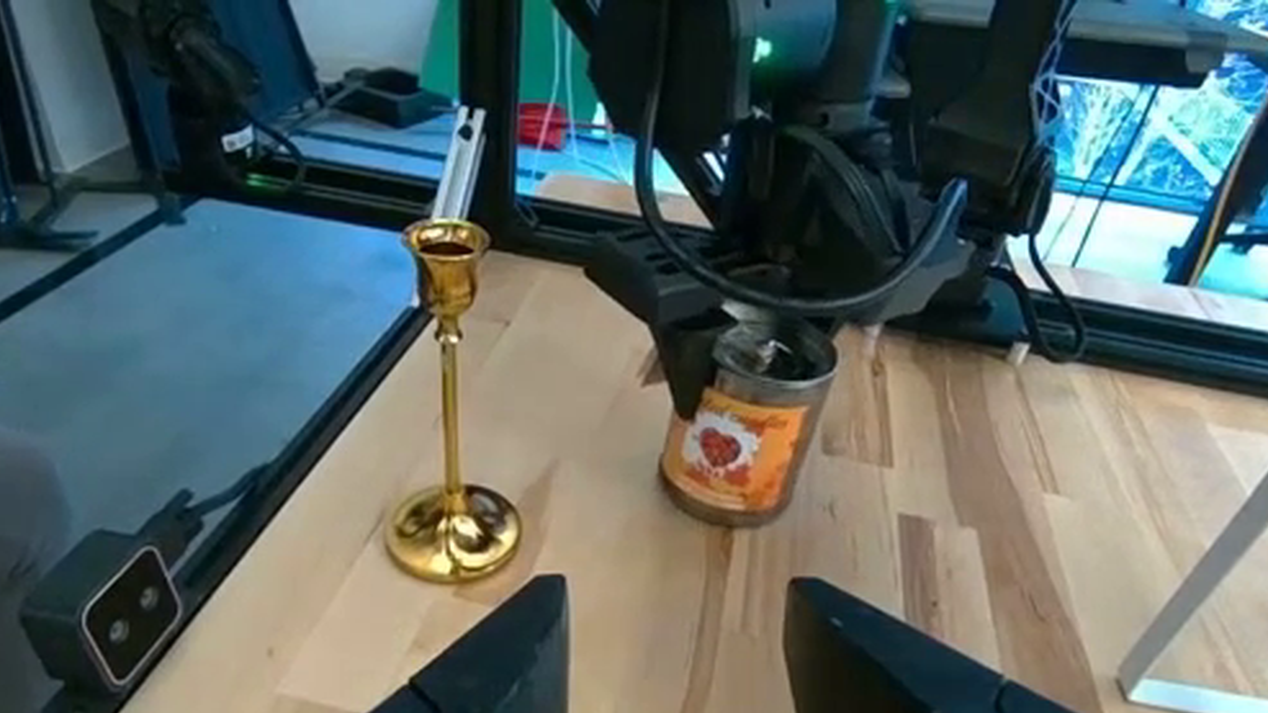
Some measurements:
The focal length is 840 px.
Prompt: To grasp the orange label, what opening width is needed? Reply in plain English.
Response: About 2.6 in across.

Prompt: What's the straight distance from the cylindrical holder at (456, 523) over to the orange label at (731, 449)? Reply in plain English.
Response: My estimate is 5.5 in.

